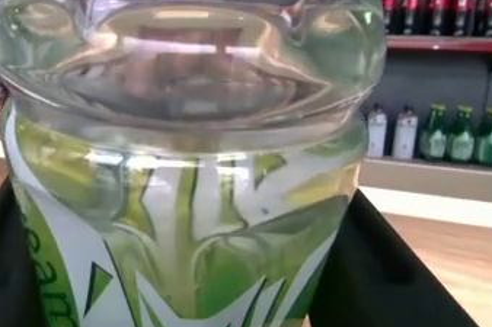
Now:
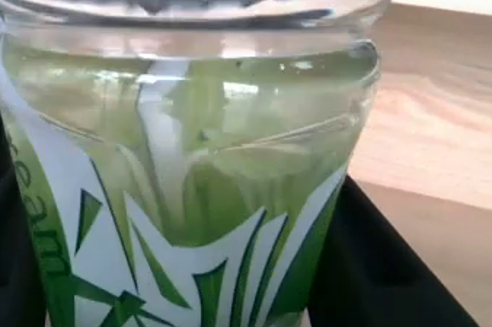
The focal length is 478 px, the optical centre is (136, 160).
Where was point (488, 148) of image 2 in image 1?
[469, 302]
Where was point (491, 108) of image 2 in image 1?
[463, 267]
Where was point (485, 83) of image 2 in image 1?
[453, 246]
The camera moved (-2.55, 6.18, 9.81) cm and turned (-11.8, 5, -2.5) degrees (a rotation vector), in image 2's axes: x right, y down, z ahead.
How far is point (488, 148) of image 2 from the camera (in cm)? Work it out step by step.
In image 1: (469, 302)
Lens distortion: small
With the camera's turn undone = (469, 302) rotated by (11.8, -5, 2.5) degrees = (395, 207)
Shift in x = 395 - 488 = -93 px
Pixels from centre = 395 - 136 = 259 px
Depth = (focal length * move right - pixels from centre * move ahead) / shift = (478 * (-2.55) - 259 * 9.81) / (-93) = (-1218.9 - 2540.79) / (-93) = -3759.69 / (-93) = 40.4 cm
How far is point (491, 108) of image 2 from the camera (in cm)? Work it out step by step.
In image 1: (463, 267)
Lens distortion: small
With the camera's turn undone = (463, 267) rotated by (11.8, -5, 2.5) degrees = (395, 176)
Shift in x = 395 - 491 = -96 px
Pixels from centre = 395 - 136 = 259 px
Depth = (focal length * move right - pixels from centre * move ahead) / shift = (478 * (-2.55) - 259 * 9.81) / (-96) = (-1218.9 - 2540.79) / (-96) = -3759.69 / (-96) = 39.2 cm
